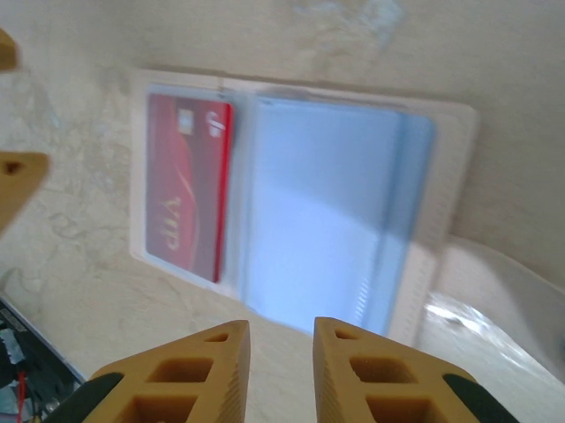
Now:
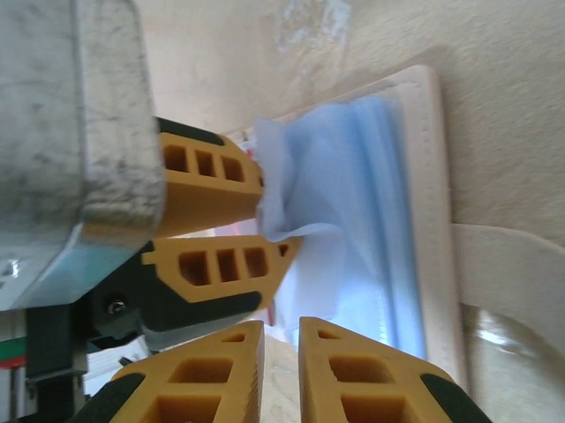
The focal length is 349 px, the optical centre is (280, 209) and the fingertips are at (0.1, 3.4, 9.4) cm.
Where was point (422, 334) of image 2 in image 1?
[394, 312]
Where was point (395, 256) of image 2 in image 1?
[390, 251]
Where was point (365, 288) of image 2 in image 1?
[352, 274]
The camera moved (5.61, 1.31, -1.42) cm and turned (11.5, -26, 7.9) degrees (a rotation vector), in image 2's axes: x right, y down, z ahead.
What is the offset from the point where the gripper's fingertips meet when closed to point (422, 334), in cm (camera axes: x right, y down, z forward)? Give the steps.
Same point in image 1: (394, 312)
Lens distortion: small
With the camera's turn undone = (394, 312) rotated by (-11.5, 26, -7.9) degrees = (674, 410)
Shift in x = 674 - 422 = 252 px
Pixels from centre = 674 - 280 = 394 px
Depth = (focal length * move right - pixels from centre * move ahead) / shift = (349 * 5.61 - 394 * (-1.42)) / 252 = (1957.89 - (-559.48)) / 252 = 2517.37 / 252 = 10.0 cm
Right of the camera = (x - centre x) * depth / focal length = (422 - 280) * 10.0 / 349 = 4.1 cm
Down from the camera = (y - centre y) * depth / focal length = (334 - 209) * 10.0 / 349 = 3.6 cm
From the fingertips = (right, down, depth) - fingertips = (4.1, 3.6, 10.0) - (0.1, 3.4, 9.4) = (4.0, 0.2, 0.6) cm
Between the fingers? maybe
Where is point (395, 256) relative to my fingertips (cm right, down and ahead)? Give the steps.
Same point in image 1: (390, 251)
Lens distortion: small
With the camera's turn undone = (390, 251) rotated by (-11.5, 26, -7.9) degrees = (638, 317)
Shift in x = 638 - 395 = 243 px
Pixels from centre = 638 - 280 = 358 px
Depth = (focal length * move right - pixels from centre * move ahead) / shift = (349 * 5.61 - 358 * (-1.42)) / 243 = (1957.89 - (-508.36)) / 243 = 2466.25 / 243 = 10.1 cm
Right of the camera = (x - centre x) * depth / focal length = (395 - 280) * 10.1 / 349 = 3.3 cm
Down from the camera = (y - centre y) * depth / focal length = (256 - 209) * 10.1 / 349 = 1.4 cm
From the fingertips = (right, down, depth) - fingertips = (3.3, 1.4, 10.1) - (0.1, 3.4, 9.4) = (3.2, -2.0, 0.7) cm
Between the fingers? no
